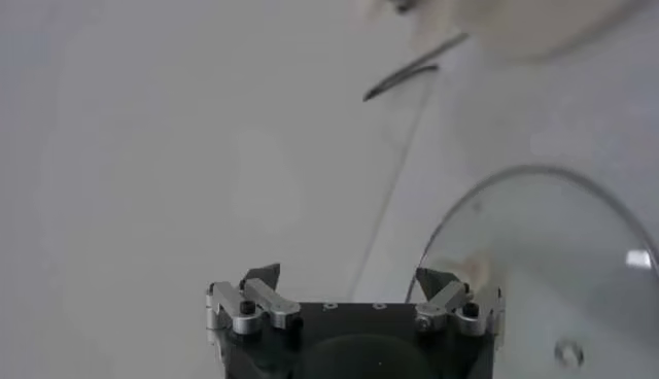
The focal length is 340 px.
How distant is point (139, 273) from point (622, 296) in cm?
62.4

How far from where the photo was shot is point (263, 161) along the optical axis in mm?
579

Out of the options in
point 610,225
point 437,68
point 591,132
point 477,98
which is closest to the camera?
point 610,225

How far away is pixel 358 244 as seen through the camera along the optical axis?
61.4cm

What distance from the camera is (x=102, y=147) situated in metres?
0.551

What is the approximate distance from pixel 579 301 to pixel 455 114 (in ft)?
0.843

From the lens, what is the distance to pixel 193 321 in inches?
23.18

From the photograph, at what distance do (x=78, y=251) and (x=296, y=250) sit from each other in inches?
14.16

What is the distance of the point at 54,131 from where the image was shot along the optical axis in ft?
1.786

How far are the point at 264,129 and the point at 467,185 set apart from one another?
1.162 ft

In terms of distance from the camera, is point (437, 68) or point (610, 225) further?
point (437, 68)

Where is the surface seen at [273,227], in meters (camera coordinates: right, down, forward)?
(-0.101, 0.063, 0.592)

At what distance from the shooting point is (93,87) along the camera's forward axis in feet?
1.788

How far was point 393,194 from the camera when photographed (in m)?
0.556

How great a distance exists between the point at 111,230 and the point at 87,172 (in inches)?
4.01

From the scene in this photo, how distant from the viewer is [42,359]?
56.1 centimetres

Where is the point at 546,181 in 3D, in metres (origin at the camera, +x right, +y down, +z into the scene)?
(0.160, -0.007, 0.250)

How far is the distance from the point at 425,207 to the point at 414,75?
260 mm

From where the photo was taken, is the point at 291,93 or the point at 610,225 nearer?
the point at 610,225

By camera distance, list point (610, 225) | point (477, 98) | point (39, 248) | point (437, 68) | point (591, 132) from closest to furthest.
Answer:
point (610, 225)
point (591, 132)
point (477, 98)
point (437, 68)
point (39, 248)

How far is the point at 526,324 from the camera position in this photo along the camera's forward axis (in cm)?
23.8

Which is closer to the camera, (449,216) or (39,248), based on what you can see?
(449,216)

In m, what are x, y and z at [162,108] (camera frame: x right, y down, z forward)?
(-0.278, -0.135, 0.553)
